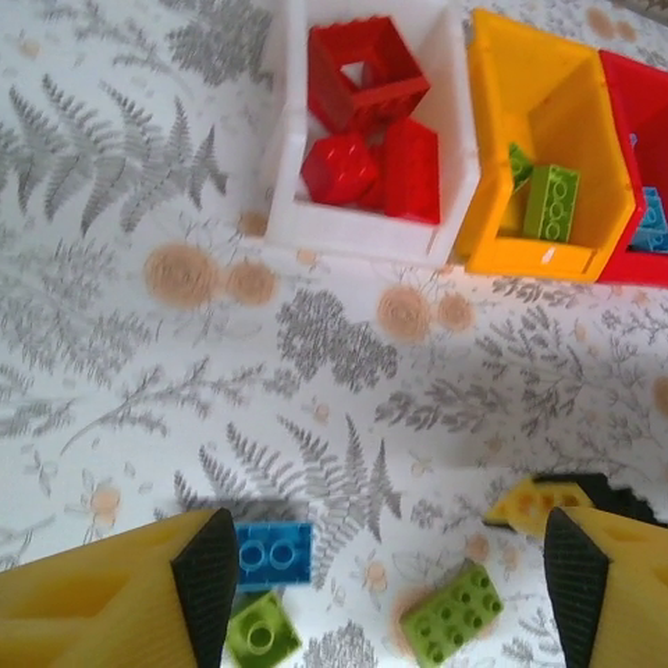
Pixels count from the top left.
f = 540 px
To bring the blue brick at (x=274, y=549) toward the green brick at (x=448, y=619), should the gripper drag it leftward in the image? No.
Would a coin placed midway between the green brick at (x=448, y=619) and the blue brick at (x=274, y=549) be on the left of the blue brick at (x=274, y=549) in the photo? No.
